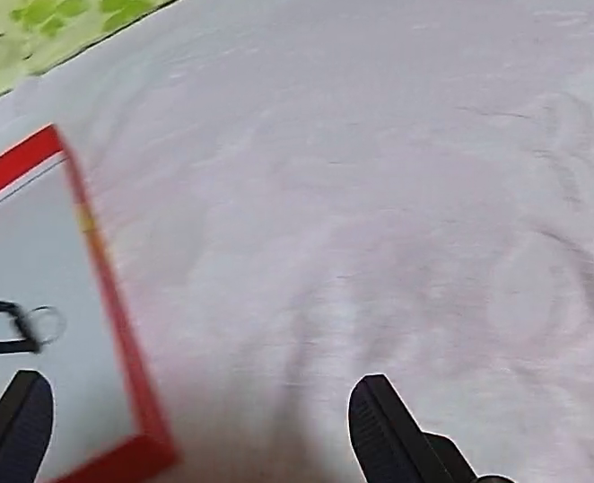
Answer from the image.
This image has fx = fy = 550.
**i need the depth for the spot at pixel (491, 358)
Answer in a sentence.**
The distance between the lens and the spot at pixel (491, 358) is 19.4 cm.

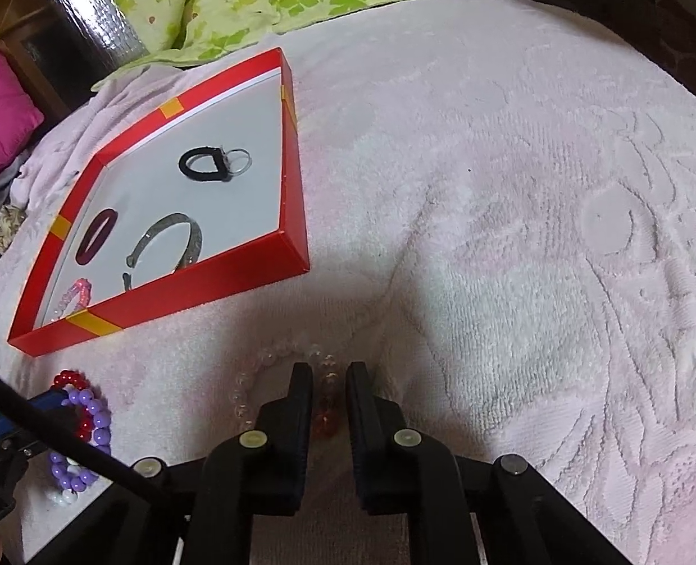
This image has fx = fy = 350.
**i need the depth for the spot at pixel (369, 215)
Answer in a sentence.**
The distance between the lens and the spot at pixel (369, 215) is 17.0 cm.

